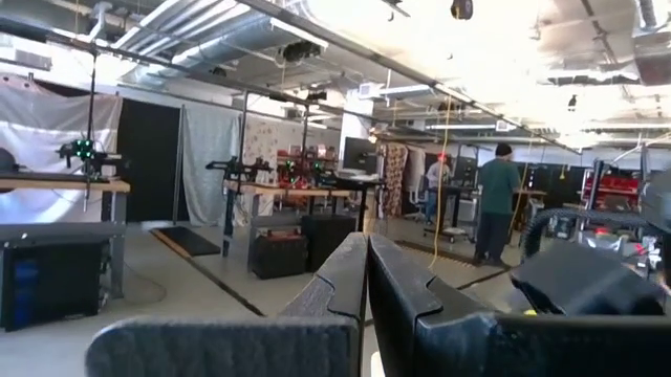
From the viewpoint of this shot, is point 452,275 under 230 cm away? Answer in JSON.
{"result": false}
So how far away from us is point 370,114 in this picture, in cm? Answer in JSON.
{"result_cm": 572.0}
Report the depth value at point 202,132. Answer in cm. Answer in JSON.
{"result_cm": 496.3}
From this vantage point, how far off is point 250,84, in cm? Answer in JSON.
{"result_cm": 562.8}
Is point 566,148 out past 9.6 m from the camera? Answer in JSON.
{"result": false}
